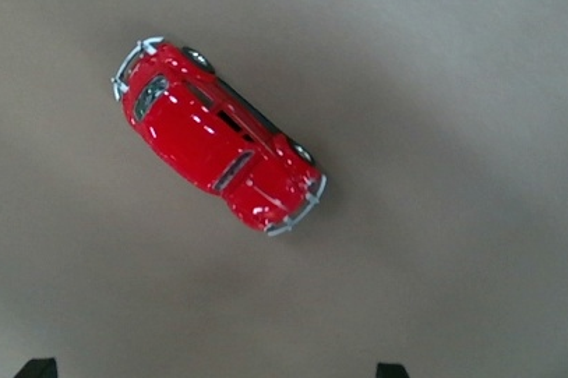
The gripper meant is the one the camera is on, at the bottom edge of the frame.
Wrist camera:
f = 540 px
How far must the jaws travel forward to reach the level of the toy near (208,134), in m? Use a full sentence. -> Ignoring sideways offset, the toy near (208,134) is ahead of the fingertips along the approach axis by 0.087 metres.
how much to move the arm left or right and up or down so it lines up with the toy near (208,134)
Use m. Use a full sentence. -> Before approaching the toy near (208,134), the arm must first move 0.010 metres left and 0.070 metres up.
